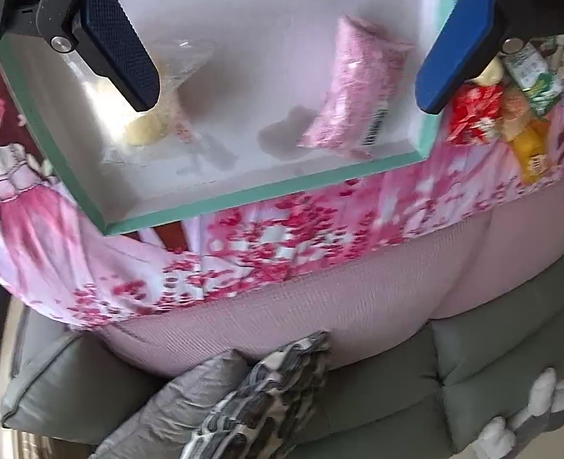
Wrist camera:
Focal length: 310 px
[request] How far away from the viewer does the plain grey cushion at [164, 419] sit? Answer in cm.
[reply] 45.5 centimetres.
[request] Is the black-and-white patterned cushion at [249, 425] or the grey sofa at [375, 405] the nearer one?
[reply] The black-and-white patterned cushion.
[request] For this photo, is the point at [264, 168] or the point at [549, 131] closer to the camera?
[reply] The point at [264, 168].
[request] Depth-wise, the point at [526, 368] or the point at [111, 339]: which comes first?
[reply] The point at [111, 339].
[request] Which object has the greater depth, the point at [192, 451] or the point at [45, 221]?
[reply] The point at [192, 451].
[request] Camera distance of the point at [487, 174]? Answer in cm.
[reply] 33.7 centimetres.
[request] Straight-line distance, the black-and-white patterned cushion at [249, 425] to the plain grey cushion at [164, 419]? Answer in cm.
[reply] 16.5 centimetres.
